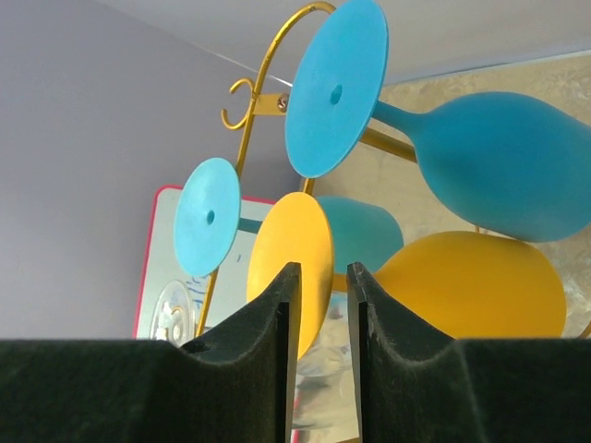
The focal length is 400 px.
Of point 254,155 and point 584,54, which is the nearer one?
point 584,54

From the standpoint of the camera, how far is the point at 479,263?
207 mm

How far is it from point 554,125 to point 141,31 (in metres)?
0.668

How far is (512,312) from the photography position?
0.204m

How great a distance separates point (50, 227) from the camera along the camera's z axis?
2.146 feet

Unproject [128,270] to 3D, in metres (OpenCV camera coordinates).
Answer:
(-0.289, 0.086, 0.721)

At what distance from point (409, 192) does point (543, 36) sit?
24.4 cm

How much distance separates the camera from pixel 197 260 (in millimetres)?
251

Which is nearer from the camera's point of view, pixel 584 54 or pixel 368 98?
pixel 368 98

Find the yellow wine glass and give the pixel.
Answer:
(474,286)

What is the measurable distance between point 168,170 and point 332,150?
0.623m

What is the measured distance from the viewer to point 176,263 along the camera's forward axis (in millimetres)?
677

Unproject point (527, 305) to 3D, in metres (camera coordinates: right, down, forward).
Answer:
(0.127, 0.046, 0.208)

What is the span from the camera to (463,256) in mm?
208

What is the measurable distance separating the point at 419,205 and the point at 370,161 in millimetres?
134

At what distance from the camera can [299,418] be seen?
2.249 feet

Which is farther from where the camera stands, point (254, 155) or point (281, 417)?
point (254, 155)

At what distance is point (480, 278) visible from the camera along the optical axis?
0.669 feet
